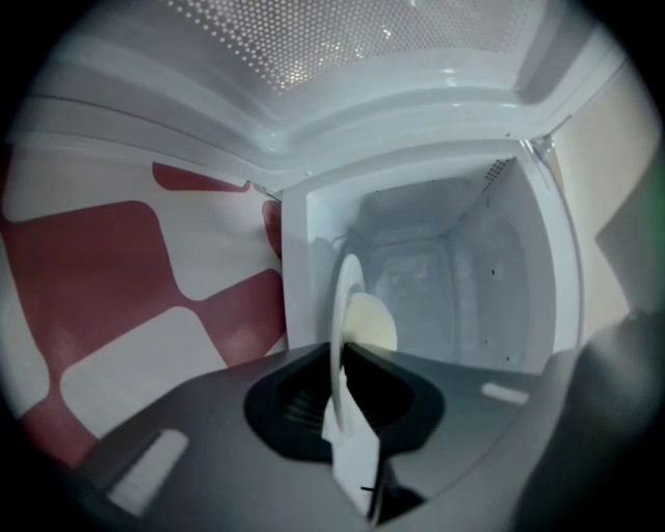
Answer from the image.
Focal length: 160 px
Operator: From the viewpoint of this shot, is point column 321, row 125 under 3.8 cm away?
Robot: no
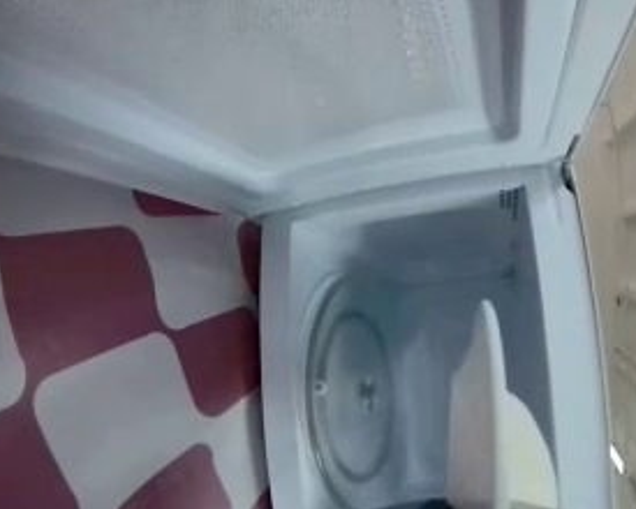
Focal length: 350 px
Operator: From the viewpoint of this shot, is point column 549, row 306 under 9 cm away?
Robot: no
